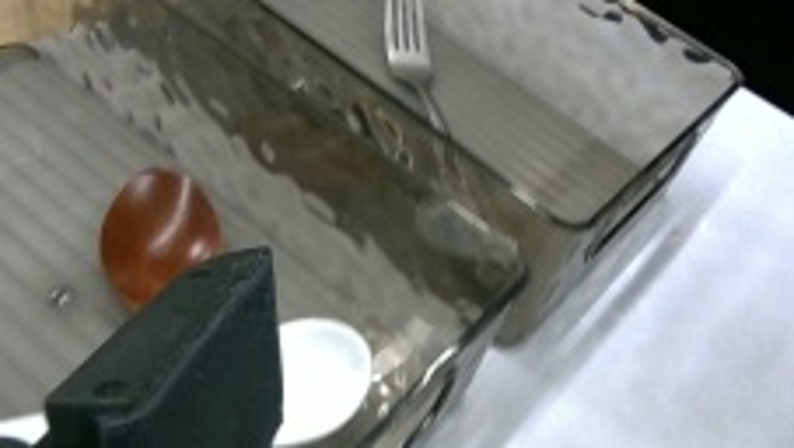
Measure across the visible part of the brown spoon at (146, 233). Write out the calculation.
True span: about 4.4 cm
Edge pixels: (103, 264), (206, 192)
Span in the image = sqrt((206 - 103)^2 + (264 - 192)^2) = 126 px
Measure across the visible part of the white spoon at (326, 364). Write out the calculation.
True span: about 4.1 cm
Edge pixels: (322, 438), (329, 319)
Span in the image = sqrt((329 - 322)^2 + (438 - 319)^2) = 119 px
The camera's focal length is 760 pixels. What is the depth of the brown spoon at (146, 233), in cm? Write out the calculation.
Depth = focal length * true span / span in the image = 760 * 4.4 / 126 = 26.5 cm
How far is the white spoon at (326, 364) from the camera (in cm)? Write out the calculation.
Depth = focal length * true span / span in the image = 760 * 4.1 / 119 = 26.2 cm
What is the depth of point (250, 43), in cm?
29.7
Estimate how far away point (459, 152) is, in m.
0.257
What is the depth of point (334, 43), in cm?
40.0
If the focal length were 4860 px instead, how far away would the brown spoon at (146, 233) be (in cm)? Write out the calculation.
Depth = focal length * true span / span in the image = 4860 * 4.4 / 126 = 169.7 cm
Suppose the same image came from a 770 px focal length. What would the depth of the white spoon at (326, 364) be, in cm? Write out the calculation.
Depth = focal length * true span / span in the image = 770 * 4.1 / 119 = 26.5 cm
